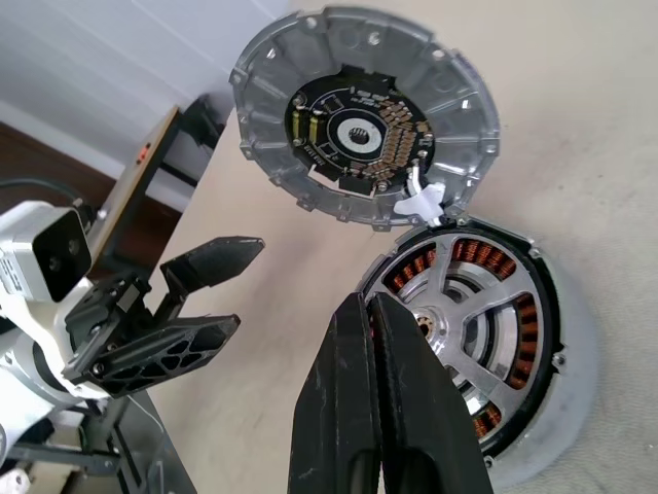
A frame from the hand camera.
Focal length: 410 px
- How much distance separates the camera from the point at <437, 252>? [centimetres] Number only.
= 15
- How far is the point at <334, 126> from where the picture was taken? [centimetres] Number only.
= 15
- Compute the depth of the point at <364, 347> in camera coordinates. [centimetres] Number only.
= 8
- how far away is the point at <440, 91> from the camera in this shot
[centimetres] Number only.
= 12
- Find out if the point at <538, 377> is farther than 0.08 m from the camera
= yes
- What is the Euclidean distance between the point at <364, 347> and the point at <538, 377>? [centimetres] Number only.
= 6
